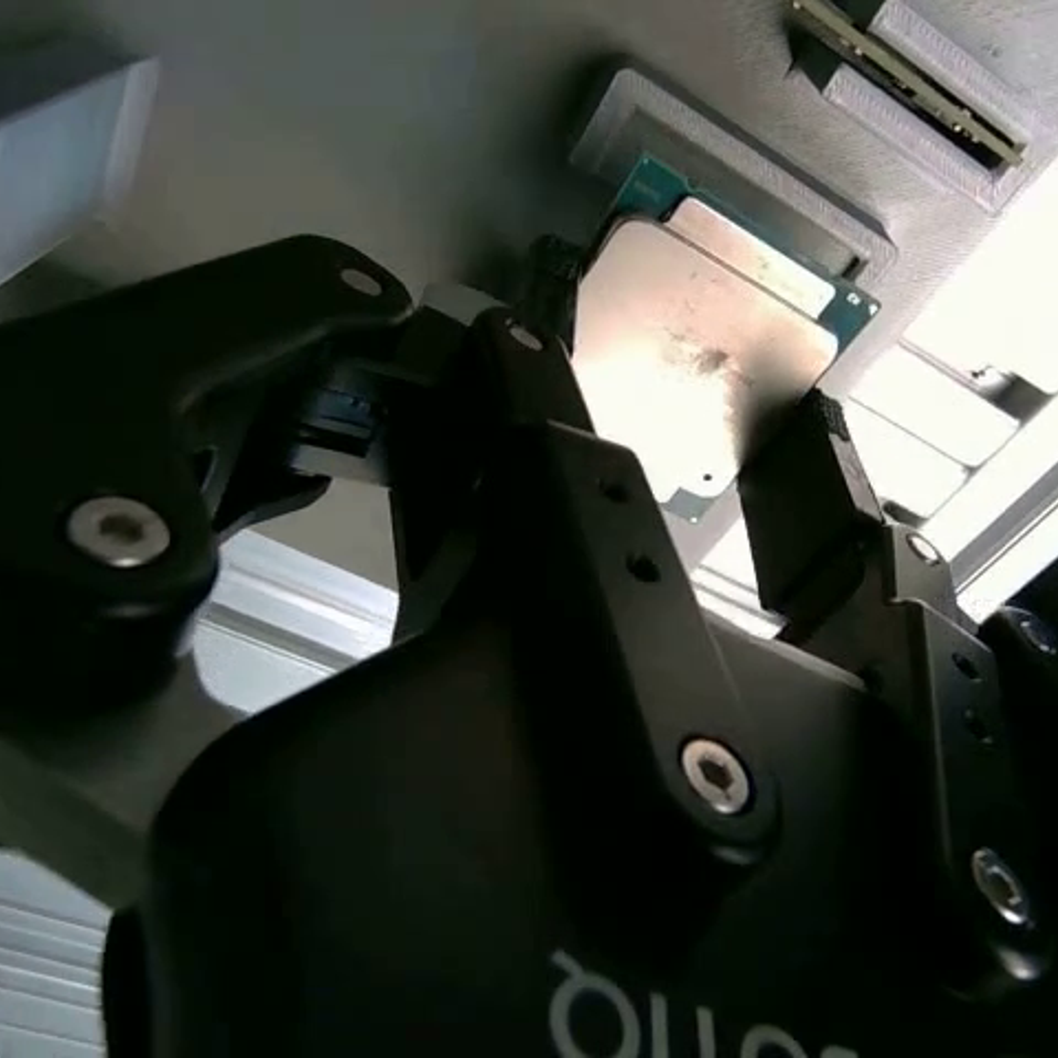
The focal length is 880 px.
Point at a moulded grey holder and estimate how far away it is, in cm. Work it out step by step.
Pixel: (640, 120)
Endpoints: (594, 111), (891, 260)
Size in the image = √((891 − 594)² + (260 − 111)²) = 332 px
Physical size ≈ 5.7 cm
Depth = focal length × physical size / size in the image = 880 × 5.7 / 332 = 15.1 cm
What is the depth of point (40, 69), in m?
0.131
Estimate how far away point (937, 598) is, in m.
0.120
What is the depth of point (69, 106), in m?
0.131
